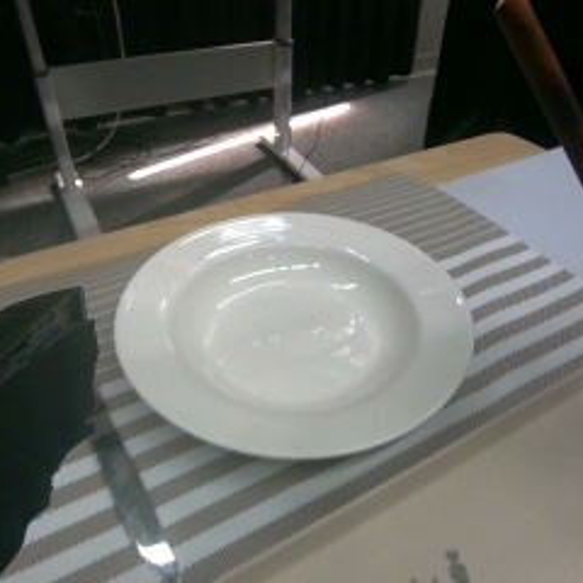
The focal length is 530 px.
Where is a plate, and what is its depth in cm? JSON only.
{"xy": [295, 321], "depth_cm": 35.4}
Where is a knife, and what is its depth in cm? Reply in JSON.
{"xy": [134, 506], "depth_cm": 25.5}
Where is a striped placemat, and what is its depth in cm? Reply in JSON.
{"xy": [234, 501], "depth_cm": 26.1}
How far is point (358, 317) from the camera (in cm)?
35.8
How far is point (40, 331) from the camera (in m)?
0.077
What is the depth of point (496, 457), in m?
0.283
